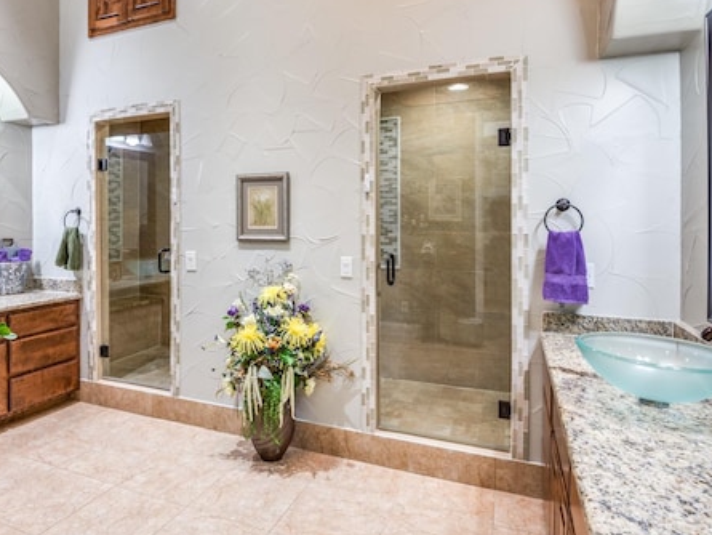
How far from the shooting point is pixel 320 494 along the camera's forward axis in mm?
2423

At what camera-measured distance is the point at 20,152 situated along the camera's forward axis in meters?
3.40

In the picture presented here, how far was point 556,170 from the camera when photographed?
7.79 feet

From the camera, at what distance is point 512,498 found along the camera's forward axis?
248 centimetres

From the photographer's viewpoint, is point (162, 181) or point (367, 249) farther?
point (162, 181)

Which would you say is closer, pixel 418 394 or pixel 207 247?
pixel 207 247

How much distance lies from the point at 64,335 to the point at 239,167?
197 cm

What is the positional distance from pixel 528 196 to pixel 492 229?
1.30 meters

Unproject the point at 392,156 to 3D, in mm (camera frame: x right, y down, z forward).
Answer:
(301, -966, 3790)

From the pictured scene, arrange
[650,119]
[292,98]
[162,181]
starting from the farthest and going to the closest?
[162,181], [292,98], [650,119]

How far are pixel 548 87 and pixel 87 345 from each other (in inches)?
147

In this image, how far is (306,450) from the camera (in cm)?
286

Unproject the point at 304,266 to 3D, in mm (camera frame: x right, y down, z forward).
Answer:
(-343, -10, 2828)

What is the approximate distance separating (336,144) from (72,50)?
2530 millimetres

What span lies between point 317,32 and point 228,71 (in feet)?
2.27

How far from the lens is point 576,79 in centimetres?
232

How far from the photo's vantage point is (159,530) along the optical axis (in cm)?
206

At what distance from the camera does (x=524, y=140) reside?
7.87 ft

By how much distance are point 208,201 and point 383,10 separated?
1.67 m

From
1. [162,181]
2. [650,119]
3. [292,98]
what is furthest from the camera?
[162,181]

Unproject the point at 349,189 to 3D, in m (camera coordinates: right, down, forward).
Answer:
(-0.05, -0.48, 2.69)

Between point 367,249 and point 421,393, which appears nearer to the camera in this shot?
point 367,249

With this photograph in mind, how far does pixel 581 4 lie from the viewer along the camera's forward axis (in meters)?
2.30
